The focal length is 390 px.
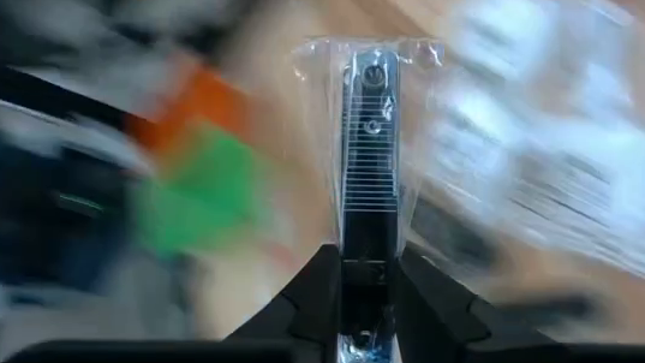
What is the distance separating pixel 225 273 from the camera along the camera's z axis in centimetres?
46.4

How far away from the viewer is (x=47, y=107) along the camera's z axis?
0.541 meters

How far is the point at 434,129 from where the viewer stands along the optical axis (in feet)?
1.040

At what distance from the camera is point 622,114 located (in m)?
0.245

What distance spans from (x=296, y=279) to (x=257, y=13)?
552 millimetres

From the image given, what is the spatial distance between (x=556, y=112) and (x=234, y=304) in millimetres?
365

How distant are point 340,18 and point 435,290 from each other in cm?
42.0

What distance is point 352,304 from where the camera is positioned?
3.92 inches

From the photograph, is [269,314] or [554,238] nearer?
[269,314]

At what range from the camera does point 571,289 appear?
239mm

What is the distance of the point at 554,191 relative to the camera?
249 millimetres

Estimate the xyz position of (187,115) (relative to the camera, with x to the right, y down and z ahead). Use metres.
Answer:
(-0.185, -0.090, 0.543)

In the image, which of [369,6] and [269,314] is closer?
[269,314]

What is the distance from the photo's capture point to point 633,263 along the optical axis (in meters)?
0.222

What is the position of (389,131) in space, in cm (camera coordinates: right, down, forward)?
(1.6, -1.2, 9.4)

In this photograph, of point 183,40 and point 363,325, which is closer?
point 363,325

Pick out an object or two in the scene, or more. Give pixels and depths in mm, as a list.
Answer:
- wrapped nail clipper [370, 146]: 95 mm

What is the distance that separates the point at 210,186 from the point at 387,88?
460 mm
